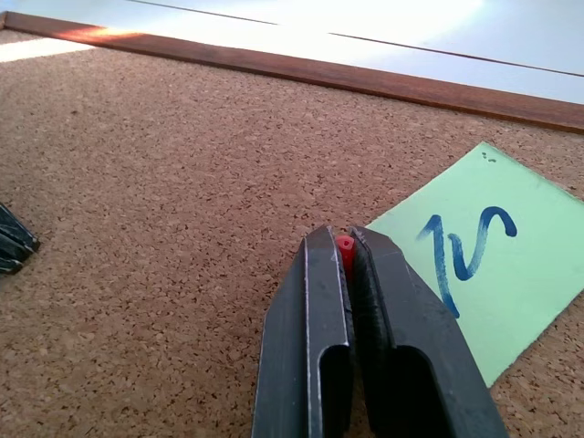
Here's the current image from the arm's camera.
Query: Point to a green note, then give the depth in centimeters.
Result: column 484, row 274, 10.2 cm
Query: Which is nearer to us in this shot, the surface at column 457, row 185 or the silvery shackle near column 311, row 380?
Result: No silvery shackle visible.
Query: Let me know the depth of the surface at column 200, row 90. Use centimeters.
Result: 17.0 cm.
